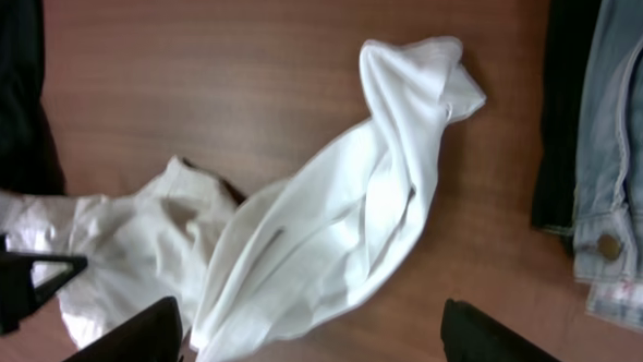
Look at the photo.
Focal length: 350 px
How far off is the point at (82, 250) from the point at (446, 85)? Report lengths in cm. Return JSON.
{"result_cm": 42.4}
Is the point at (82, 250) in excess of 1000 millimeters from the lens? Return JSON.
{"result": false}
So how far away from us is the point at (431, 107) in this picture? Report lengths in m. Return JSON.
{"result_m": 0.281}
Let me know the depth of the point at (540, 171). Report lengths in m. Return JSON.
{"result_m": 0.267}
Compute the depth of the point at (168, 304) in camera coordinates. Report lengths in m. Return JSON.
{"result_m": 0.086}
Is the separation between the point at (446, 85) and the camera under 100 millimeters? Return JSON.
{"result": false}
